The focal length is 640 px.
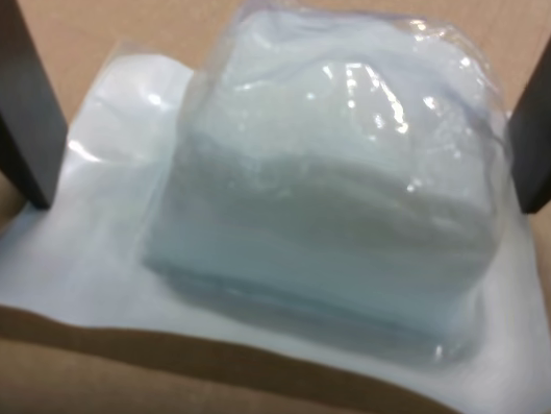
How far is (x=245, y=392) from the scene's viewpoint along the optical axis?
8.9 centimetres

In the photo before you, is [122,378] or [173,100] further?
[173,100]

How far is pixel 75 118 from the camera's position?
125mm

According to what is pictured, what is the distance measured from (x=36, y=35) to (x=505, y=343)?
118 millimetres

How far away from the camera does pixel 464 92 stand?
0.331 ft

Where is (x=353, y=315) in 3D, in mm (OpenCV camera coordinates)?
(12, 16, 98)

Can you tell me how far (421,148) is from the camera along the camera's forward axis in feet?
0.298

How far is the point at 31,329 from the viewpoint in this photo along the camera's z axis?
9.2 cm

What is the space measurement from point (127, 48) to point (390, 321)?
0.090 m

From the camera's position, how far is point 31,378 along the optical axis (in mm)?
87

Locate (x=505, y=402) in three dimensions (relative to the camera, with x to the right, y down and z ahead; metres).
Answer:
(0.033, 0.028, 0.093)

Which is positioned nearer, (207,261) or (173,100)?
(207,261)

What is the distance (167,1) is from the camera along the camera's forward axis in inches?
6.55

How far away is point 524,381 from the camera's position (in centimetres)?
9.5

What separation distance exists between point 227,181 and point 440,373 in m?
0.042

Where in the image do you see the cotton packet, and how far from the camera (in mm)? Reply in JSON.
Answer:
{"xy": [322, 185], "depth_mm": 89}
